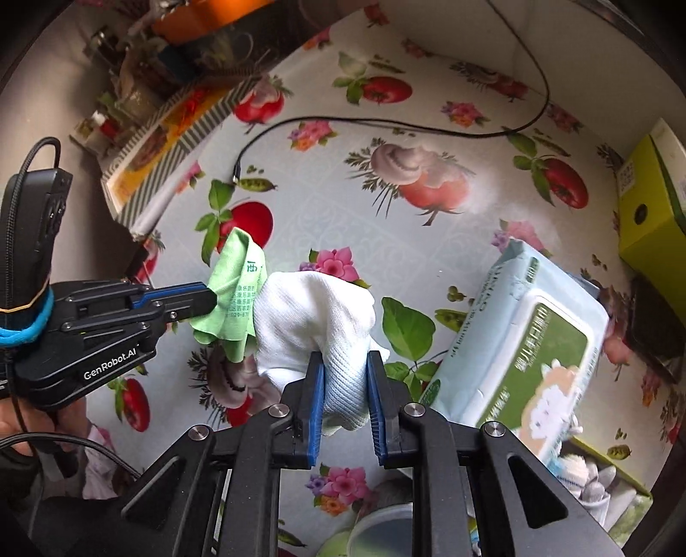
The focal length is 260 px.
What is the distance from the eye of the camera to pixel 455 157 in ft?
0.730

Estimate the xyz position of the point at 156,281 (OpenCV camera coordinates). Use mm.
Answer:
(-223, -11, 259)

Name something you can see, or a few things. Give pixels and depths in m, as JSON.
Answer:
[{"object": "white cloth", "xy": [313, 313], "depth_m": 0.120}]

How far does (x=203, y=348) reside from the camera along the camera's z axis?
22.4cm

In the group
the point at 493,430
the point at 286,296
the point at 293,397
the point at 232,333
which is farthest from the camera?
the point at 232,333

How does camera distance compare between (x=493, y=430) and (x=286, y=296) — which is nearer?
(x=493, y=430)

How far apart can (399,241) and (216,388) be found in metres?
0.209

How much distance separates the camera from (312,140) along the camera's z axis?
25.9 centimetres

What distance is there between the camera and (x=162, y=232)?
27.5 centimetres

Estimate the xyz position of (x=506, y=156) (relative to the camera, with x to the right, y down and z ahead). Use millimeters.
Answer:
(174, -143, 213)

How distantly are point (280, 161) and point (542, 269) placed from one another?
266 mm

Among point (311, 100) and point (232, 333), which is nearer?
point (232, 333)

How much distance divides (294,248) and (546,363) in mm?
210

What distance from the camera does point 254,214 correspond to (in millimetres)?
248

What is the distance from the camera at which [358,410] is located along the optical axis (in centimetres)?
10.3

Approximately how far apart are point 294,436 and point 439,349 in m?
0.143

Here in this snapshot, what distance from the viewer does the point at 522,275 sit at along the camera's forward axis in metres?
0.130

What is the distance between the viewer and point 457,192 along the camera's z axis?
21.2cm
